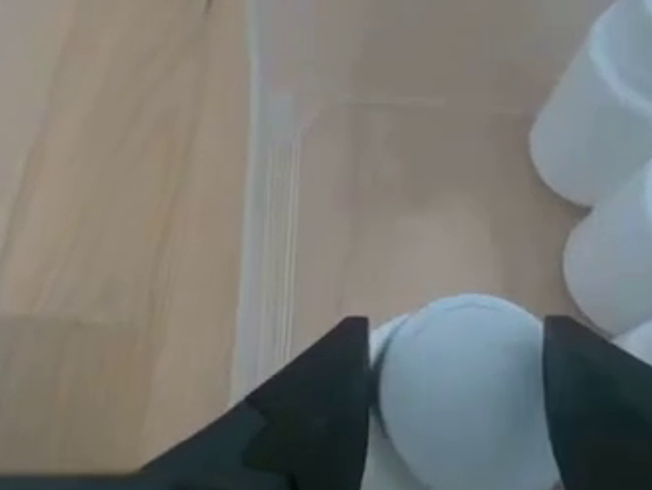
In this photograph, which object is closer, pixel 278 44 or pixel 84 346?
pixel 84 346

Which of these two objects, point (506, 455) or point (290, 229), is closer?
point (506, 455)

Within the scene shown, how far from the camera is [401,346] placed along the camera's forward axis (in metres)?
0.10

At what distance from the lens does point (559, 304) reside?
0.18 meters

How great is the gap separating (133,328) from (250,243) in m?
0.04

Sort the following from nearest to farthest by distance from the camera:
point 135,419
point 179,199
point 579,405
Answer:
point 579,405
point 135,419
point 179,199

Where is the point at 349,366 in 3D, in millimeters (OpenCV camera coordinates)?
(3, 17, 88)

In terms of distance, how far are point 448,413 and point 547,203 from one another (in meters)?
0.11

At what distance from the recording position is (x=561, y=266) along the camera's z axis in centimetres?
18.3

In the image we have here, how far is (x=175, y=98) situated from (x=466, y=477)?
0.14m

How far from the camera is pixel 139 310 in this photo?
0.18 metres

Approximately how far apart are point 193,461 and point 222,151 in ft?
0.46

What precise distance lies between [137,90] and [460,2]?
0.11 meters

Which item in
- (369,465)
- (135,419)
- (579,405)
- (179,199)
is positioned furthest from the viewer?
(179,199)

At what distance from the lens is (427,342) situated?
4.08 inches

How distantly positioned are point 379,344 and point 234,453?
4.8cm

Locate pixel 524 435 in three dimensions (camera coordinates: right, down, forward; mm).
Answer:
(32, 31, 100)

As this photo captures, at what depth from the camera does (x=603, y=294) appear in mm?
158

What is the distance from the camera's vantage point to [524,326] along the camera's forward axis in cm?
10.4

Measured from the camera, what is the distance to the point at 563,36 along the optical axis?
0.21 meters

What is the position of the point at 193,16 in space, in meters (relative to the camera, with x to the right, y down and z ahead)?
(-0.041, -0.072, 0.210)

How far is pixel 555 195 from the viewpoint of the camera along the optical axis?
19.2 cm
